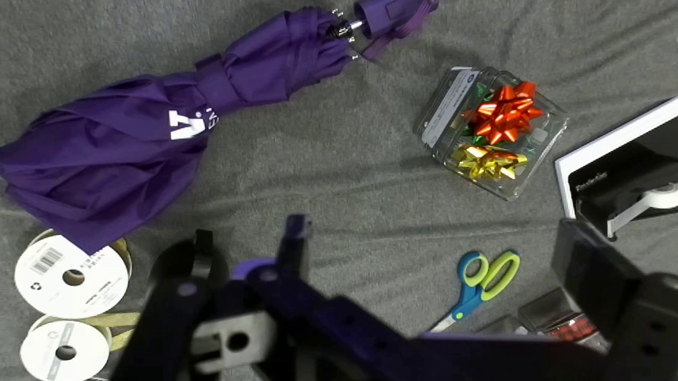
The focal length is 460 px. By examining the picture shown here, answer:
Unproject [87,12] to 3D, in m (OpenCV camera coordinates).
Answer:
(-0.215, -0.153, 0.397)

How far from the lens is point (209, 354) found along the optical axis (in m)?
0.111

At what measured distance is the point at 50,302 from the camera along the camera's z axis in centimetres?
47.0

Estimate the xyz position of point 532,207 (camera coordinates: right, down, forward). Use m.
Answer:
(0.257, 0.023, 0.600)

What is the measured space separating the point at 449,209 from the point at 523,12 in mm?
240

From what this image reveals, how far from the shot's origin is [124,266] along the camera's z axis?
1.558 feet

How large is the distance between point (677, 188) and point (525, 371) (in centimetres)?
59.8

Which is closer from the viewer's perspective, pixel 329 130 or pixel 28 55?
pixel 28 55

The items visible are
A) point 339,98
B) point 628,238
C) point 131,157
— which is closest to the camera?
point 131,157

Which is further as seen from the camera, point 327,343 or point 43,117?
point 43,117

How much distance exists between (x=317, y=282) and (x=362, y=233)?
8.3 cm

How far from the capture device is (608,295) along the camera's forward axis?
0.418ft

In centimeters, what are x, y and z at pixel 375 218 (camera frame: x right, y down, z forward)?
(4.4, 3.4, 54.8)

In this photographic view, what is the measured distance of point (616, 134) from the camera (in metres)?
0.575

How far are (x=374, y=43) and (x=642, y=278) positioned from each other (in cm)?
39.1

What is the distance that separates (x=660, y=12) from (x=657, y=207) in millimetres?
239

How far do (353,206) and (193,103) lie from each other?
0.220 m

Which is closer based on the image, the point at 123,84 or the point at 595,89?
the point at 123,84

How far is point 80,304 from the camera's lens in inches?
18.81

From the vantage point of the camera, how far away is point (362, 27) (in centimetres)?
44.9

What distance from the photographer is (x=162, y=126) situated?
37.8 centimetres

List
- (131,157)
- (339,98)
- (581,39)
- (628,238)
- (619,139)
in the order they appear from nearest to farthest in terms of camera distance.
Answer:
(131,157) < (339,98) < (581,39) < (619,139) < (628,238)

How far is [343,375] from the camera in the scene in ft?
0.280
